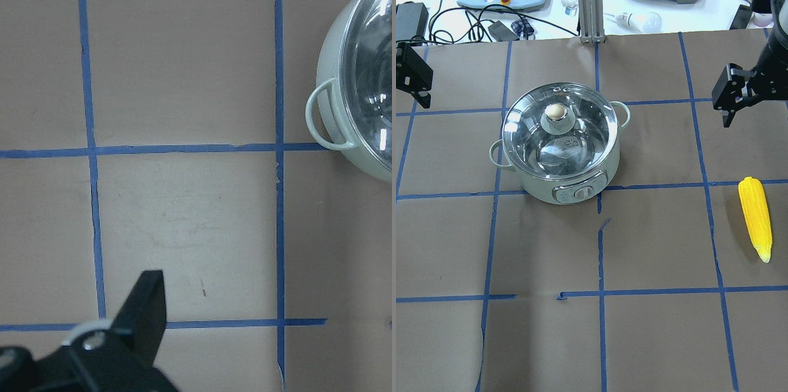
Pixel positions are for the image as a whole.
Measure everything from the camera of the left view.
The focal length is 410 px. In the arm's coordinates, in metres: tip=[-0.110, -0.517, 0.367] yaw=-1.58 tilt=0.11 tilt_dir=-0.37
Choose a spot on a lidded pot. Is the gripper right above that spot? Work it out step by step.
Lidded pot: pixel (347, 138)
Going straight down, the gripper lands at: (261, 181)
Gap right in the picture ≈ 0.084 m
Gap up in the picture ≈ 0.054 m
Picture right, in the arm's axes = (cos(yaw), sin(yaw)) = (cos(-1.58), sin(-1.58)) = (-0.009, -1.000)
Picture up, in the arm's axes = (-sin(yaw), cos(yaw)) = (1.000, -0.009)
Move = gap right × picture right + gap up × picture up = 0.084 × (-0.009, -1.000) + 0.054 × (1.000, -0.009) = (0.053, -0.084) m
Target = tip + move = (-0.110, -0.517) + (0.053, -0.084) = (-0.057, -0.601) m
Length of the move = √(0.053² + (-0.084)²) = 0.099 m
Lined up (within 0.02 m)? 0.099 ≥ 0.02, so no
